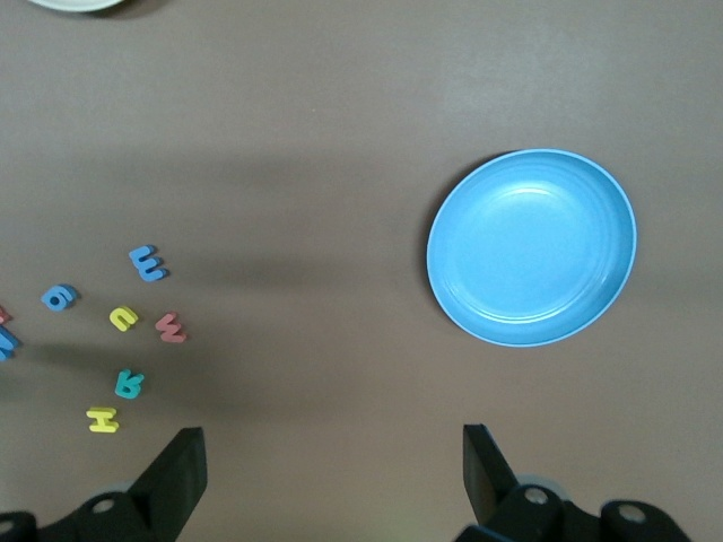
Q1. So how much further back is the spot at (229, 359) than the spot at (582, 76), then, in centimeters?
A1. 11 cm.

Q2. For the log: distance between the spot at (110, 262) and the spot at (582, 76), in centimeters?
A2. 50 cm.

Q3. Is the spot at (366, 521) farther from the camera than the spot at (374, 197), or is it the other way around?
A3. The spot at (366, 521).

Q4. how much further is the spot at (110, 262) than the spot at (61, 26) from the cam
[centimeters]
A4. 7 cm.

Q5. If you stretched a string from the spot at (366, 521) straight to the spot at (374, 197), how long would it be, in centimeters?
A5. 42 cm.

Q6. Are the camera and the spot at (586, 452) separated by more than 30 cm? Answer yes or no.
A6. Yes.

